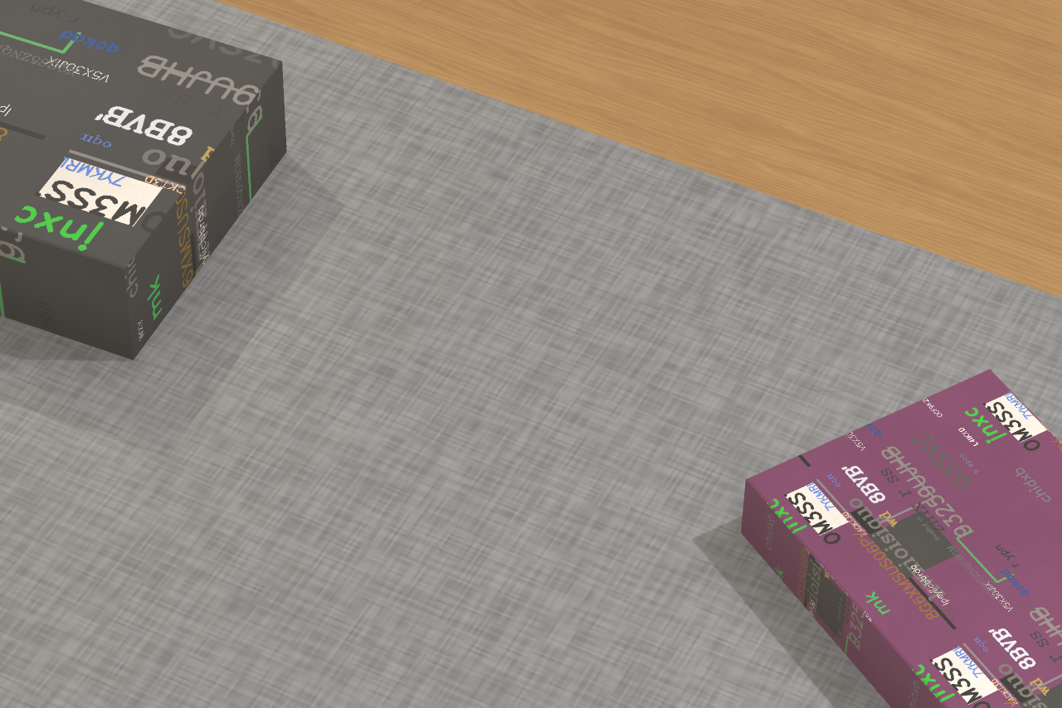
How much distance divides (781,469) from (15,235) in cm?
35.2

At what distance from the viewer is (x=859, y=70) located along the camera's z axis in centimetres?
286.7

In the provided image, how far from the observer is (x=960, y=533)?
139.1cm

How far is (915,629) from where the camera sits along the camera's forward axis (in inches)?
53.33

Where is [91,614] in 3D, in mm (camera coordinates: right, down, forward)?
(-183, 108, 1400)

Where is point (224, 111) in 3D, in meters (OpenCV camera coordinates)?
(-0.140, -0.111, 1.534)

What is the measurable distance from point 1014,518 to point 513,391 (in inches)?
9.25

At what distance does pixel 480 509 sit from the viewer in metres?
1.444

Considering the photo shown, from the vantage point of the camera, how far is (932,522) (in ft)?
4.577

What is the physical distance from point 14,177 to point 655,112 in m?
1.372

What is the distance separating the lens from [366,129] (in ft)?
5.296

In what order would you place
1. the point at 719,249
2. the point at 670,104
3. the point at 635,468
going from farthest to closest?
the point at 670,104 > the point at 719,249 > the point at 635,468

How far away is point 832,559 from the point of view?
4.528 ft

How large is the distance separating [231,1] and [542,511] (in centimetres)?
154.6

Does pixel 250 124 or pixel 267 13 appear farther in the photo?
pixel 267 13

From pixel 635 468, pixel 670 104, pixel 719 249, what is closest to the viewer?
pixel 635 468

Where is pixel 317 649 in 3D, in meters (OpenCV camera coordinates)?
(-0.088, 0.122, 1.389)

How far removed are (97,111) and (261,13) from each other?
1.389m

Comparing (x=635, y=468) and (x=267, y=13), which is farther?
(x=267, y=13)

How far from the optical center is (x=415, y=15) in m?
2.911

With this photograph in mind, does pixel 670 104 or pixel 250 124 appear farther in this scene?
pixel 670 104

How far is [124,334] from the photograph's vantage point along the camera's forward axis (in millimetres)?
1493

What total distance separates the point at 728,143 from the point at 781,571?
1.413 metres
